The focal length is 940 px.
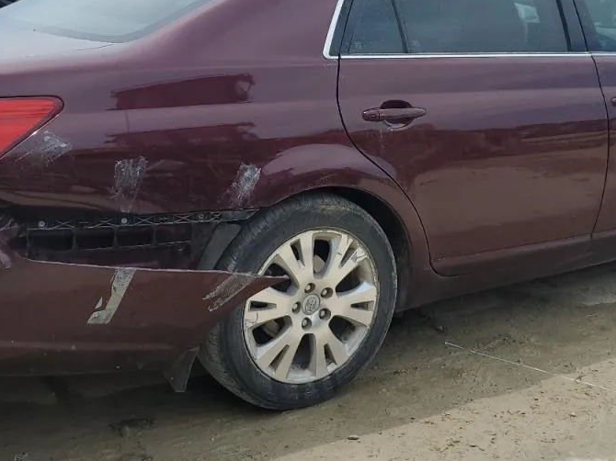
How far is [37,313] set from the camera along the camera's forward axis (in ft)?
8.77

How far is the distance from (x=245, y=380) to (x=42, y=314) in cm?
71

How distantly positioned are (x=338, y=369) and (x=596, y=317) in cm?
139

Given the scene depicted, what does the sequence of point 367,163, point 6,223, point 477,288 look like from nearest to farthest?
1. point 6,223
2. point 367,163
3. point 477,288

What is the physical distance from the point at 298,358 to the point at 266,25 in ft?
3.68

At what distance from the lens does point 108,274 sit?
2719mm

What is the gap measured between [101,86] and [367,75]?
91 cm

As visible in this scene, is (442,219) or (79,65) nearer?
(79,65)

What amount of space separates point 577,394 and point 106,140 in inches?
74.3

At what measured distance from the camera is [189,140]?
2.76 m

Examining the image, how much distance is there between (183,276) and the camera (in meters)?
2.82

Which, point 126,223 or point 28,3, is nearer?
point 126,223

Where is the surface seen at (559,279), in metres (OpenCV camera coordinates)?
(1.21, 0.24, 4.48)

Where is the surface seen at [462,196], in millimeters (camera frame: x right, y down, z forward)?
(559, -121, 3355)

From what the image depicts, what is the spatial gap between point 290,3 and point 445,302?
5.62 ft

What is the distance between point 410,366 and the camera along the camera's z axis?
3575 mm

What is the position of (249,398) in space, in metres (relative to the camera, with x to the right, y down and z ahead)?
(-0.19, 0.54, 3.12)

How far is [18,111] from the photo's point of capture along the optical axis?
2.58 m

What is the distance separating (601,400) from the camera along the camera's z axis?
3.32 metres

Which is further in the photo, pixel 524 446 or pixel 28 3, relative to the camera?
pixel 28 3

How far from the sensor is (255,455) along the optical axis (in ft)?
9.73

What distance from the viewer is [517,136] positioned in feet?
11.2

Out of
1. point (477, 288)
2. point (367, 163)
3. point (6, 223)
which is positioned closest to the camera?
point (6, 223)
